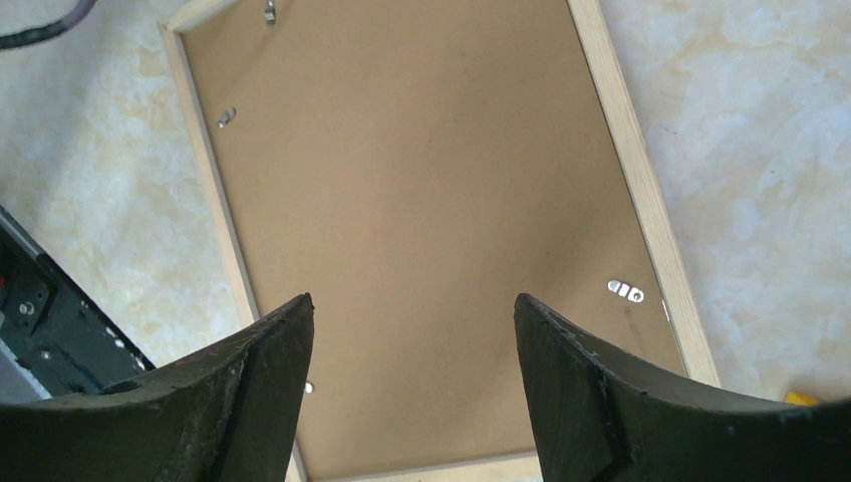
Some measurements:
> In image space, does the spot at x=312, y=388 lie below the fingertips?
yes
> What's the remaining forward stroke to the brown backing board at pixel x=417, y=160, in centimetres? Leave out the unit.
17.8
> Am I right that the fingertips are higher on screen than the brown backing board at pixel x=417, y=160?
no
